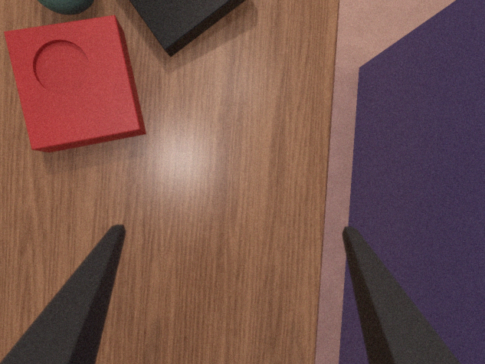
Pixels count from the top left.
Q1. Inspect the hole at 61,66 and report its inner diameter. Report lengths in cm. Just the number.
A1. 3.2

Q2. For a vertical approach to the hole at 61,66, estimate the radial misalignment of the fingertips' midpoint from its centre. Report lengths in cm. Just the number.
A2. 12.8

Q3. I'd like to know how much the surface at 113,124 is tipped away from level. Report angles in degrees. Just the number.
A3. 0

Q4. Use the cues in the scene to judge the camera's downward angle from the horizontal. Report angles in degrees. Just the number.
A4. 83

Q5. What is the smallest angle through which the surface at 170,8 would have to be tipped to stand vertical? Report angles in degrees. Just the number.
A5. 80

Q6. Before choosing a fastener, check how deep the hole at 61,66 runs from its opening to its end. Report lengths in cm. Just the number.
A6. 0.4

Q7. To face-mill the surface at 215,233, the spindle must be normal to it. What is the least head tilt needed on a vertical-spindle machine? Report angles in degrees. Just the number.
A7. 0

